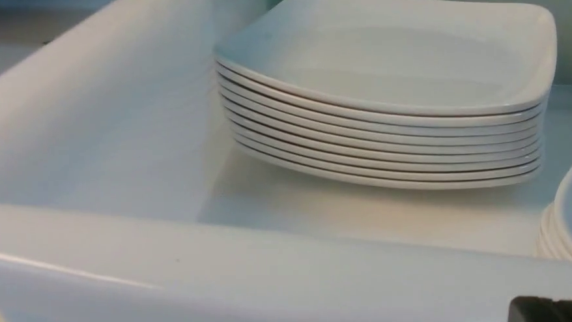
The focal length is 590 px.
| 3D dist the surface at (120, 156) to the surface at (516, 34) | 341 millimetres |
| lens-to-surface at (349, 158) distance | 388 millimetres |
| 3D distance between the surface at (55, 4) and the surface at (275, 9) | 443 millimetres |
| the surface at (55, 4) z-depth | 830 millimetres |
| Distance (the surface at (149, 64), the surface at (523, 248)) | 254 millimetres |
